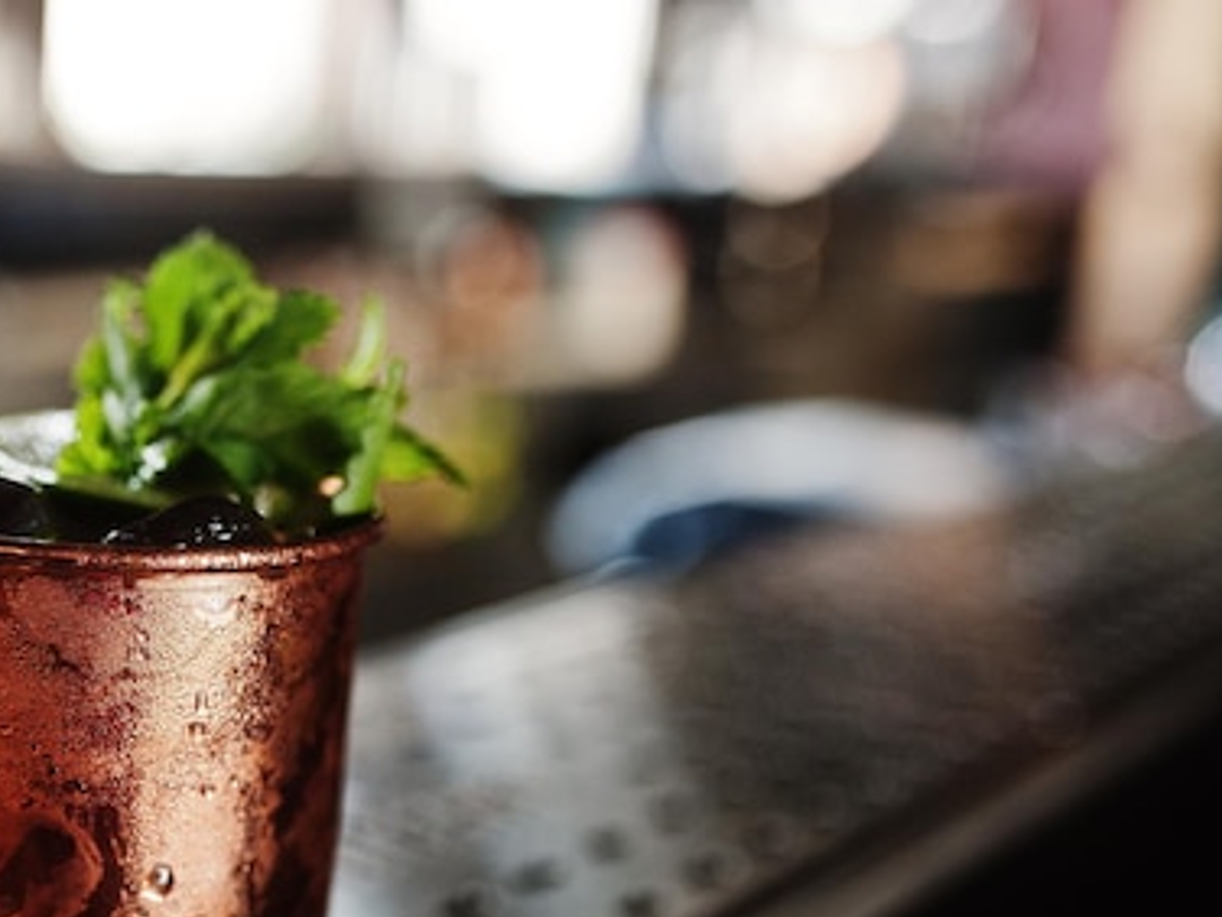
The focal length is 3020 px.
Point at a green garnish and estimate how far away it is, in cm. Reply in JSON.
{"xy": [238, 398], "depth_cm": 45.1}
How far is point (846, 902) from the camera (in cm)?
59.7
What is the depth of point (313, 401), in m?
0.454
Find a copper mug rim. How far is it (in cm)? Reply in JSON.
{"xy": [66, 547], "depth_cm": 42.5}
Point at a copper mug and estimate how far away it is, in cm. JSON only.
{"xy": [17, 804], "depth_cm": 43.7}
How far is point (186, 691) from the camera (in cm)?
43.6
